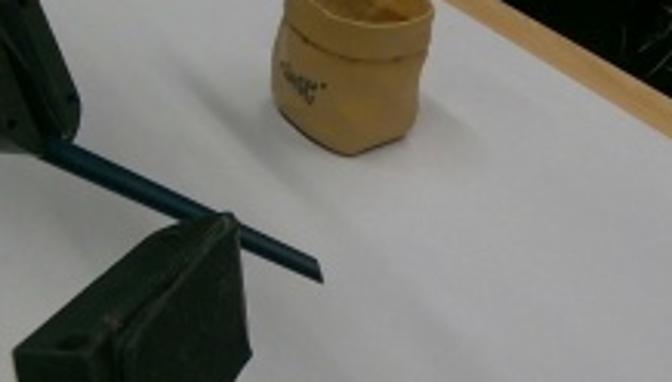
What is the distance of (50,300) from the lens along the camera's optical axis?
0.882 feet

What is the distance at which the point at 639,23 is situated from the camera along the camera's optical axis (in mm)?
1717

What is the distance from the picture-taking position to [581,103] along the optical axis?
17.36 inches

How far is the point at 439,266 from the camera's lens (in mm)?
302

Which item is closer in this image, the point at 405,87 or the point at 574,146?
the point at 405,87

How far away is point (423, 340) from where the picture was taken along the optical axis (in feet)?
0.873

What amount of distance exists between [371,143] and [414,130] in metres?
0.040

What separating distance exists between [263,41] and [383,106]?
5.55 inches

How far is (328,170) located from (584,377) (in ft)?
0.537

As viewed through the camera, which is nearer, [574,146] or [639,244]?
[639,244]

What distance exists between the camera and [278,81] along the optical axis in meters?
0.375

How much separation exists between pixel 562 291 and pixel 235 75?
0.763 feet

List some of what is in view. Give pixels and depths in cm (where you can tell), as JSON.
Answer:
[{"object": "blue handle", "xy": [186, 207]}, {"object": "tan sack-shaped pot", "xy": [352, 72], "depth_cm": 33.4}]

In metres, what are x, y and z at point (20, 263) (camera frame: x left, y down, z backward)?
(0.121, 0.029, -0.283)

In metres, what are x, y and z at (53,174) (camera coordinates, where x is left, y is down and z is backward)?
(0.125, -0.007, -0.328)

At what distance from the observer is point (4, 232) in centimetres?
29.6

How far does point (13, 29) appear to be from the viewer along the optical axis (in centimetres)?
18.7

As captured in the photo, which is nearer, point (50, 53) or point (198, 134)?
point (50, 53)
